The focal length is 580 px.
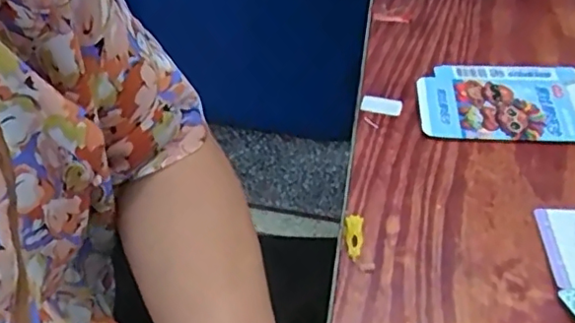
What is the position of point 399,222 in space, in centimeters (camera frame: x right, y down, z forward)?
(7.8, 4.2, 40.9)

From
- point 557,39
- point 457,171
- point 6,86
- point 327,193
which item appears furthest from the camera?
point 327,193

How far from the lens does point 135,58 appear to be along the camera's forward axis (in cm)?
29.6

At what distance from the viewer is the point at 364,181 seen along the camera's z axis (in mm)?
432

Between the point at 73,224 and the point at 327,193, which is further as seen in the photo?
the point at 327,193

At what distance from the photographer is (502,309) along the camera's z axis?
370mm

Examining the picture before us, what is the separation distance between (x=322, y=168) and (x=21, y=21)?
3.416 feet

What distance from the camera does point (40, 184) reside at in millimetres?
257

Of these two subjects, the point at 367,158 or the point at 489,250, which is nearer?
the point at 489,250

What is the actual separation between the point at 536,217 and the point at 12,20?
13.71 inches

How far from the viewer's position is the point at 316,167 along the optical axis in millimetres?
1257

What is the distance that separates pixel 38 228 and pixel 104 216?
0.212 ft

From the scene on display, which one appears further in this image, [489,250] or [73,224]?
[489,250]

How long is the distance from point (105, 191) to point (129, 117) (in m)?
0.044

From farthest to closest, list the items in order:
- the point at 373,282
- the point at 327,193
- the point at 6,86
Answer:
the point at 327,193 → the point at 373,282 → the point at 6,86

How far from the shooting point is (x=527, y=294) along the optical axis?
0.374 meters

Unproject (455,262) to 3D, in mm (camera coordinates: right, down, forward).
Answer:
(110, 66, 387)

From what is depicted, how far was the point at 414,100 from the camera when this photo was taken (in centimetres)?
47.8

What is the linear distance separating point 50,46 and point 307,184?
1.005m

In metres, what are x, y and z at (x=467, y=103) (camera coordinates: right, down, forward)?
(0.146, -0.047, 0.475)

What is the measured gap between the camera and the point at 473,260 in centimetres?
38.7

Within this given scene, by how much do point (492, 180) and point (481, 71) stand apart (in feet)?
0.378

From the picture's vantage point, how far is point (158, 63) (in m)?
0.321
